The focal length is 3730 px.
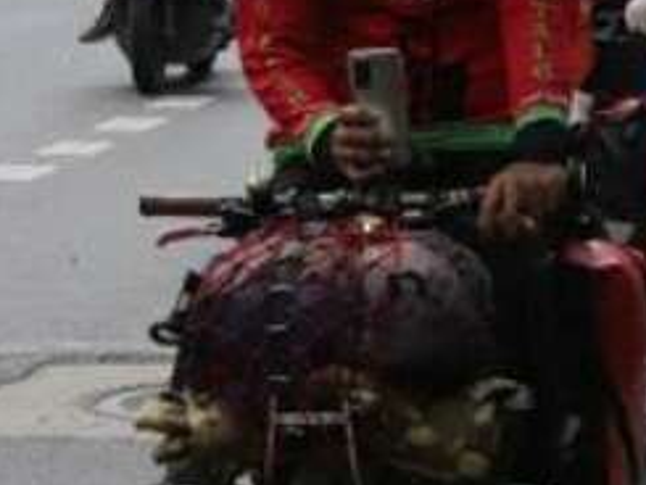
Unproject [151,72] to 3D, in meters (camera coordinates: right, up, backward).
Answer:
(-0.79, 0.78, -17.09)

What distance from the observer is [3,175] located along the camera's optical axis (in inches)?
560

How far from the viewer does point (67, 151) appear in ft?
49.1

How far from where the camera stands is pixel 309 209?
5.56 metres

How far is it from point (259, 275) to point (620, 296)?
32.6 inches

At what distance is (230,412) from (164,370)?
480 cm

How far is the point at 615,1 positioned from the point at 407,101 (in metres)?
2.33

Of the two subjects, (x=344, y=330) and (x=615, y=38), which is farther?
(x=615, y=38)

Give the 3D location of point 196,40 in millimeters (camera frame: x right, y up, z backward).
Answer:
(-594, 947, -17494)

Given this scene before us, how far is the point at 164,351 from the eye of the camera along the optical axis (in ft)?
34.6

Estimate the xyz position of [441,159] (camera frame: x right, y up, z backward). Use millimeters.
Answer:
(193, 135, -6063)

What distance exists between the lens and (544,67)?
5865 mm

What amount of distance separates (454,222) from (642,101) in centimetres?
292

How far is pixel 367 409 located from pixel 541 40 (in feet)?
2.79

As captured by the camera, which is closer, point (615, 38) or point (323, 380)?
point (323, 380)

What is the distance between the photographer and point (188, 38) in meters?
17.5

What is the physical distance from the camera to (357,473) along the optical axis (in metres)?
5.31

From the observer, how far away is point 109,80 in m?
17.8

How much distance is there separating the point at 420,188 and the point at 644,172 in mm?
2429

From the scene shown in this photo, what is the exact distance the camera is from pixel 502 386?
550 centimetres
